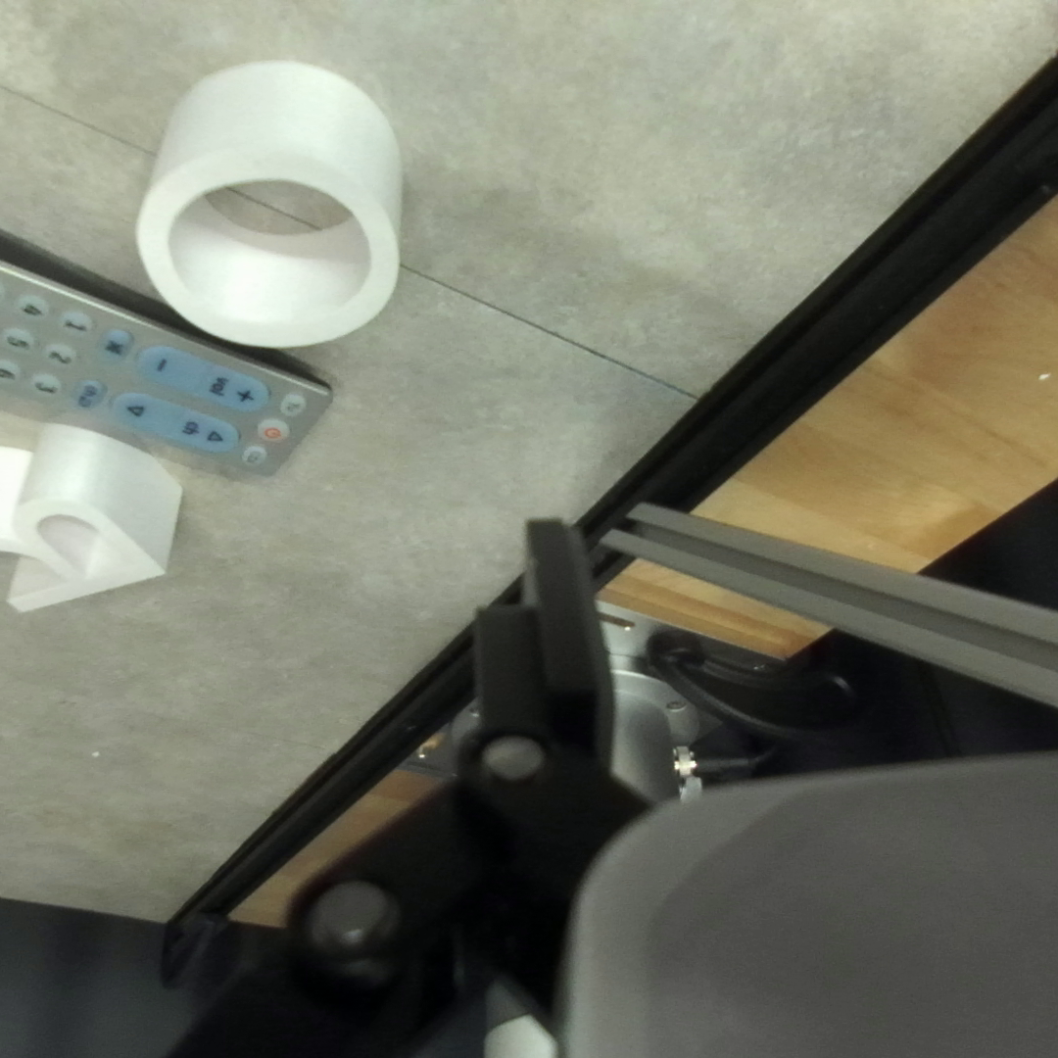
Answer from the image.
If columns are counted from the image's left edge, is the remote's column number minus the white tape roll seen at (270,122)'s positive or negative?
negative

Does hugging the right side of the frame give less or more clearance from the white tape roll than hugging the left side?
more

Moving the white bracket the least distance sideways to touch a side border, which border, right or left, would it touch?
left

